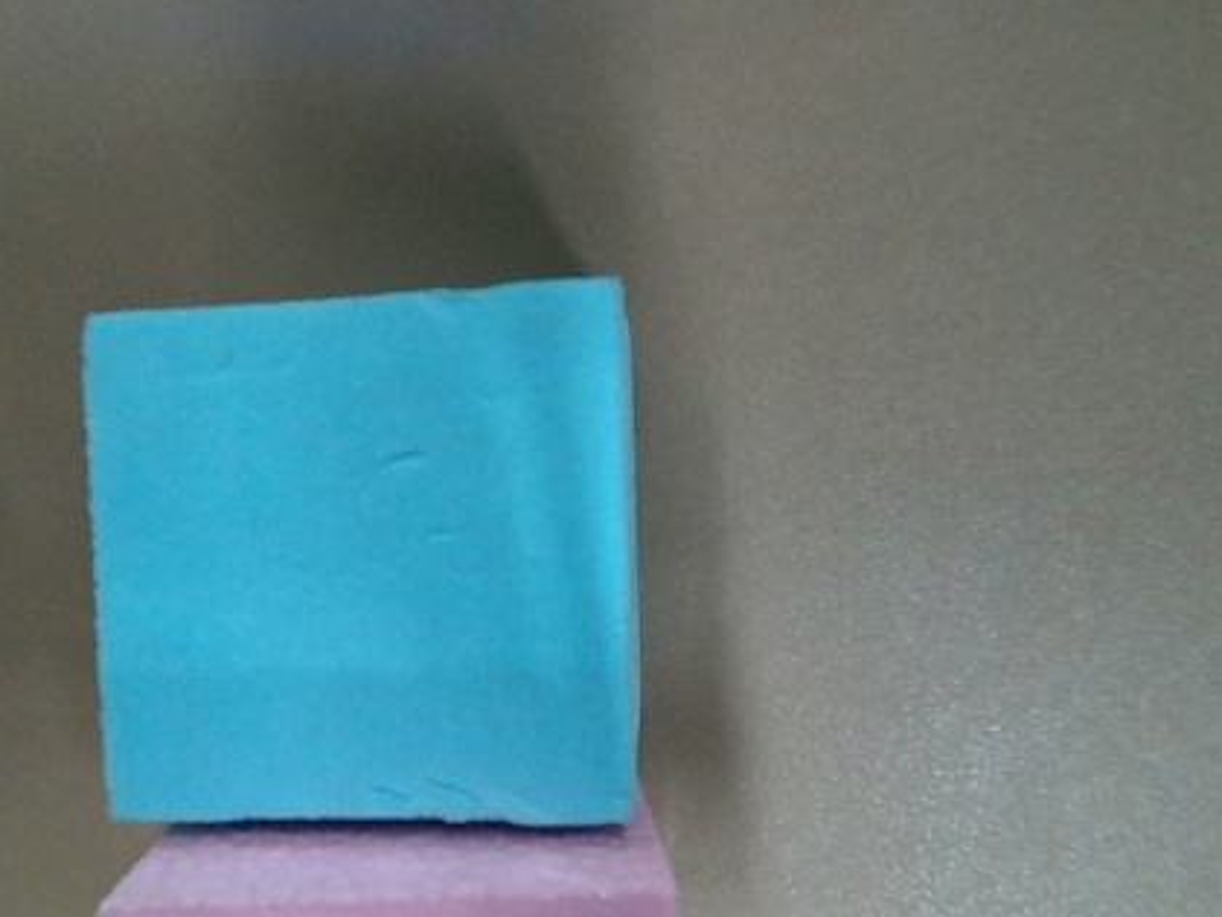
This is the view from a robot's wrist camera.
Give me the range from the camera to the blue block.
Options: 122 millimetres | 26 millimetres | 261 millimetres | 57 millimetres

122 millimetres

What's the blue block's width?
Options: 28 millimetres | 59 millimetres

59 millimetres

